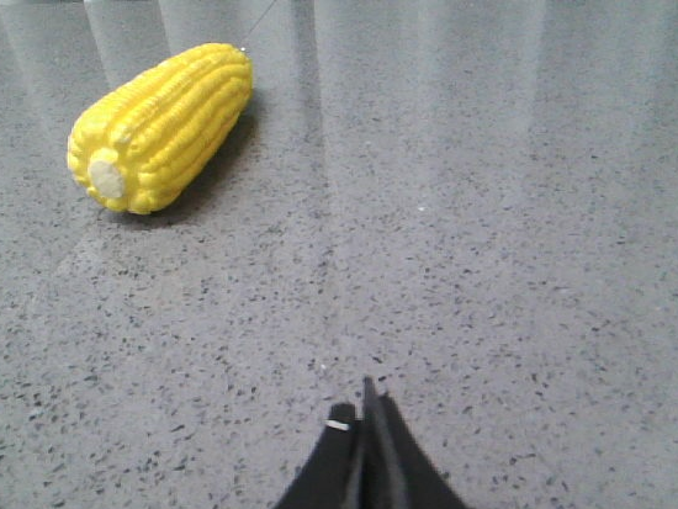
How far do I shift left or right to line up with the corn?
left 0.088 meters

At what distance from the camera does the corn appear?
0.262 meters

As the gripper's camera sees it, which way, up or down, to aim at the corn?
up

